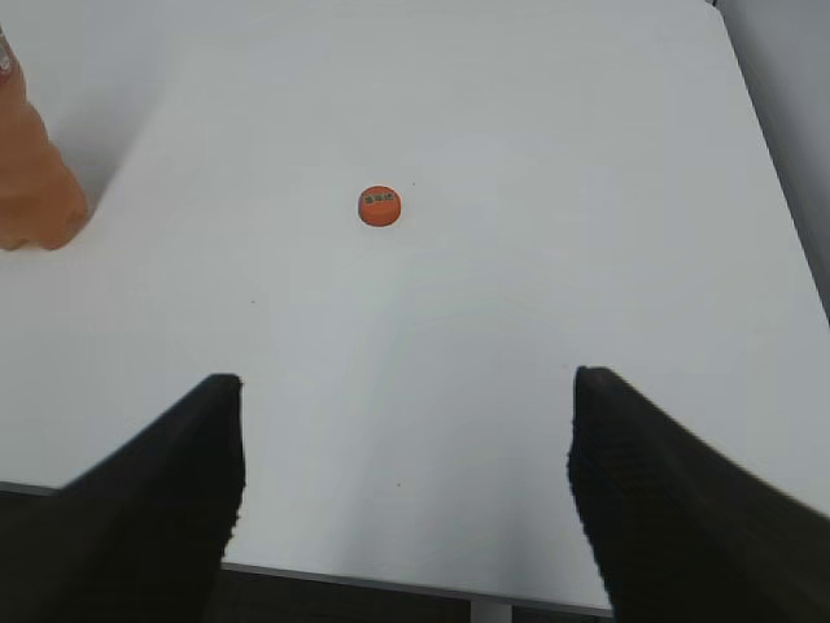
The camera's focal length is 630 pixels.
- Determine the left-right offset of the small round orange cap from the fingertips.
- Left: 0.6 inches.
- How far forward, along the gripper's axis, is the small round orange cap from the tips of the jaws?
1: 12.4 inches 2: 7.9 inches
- 1
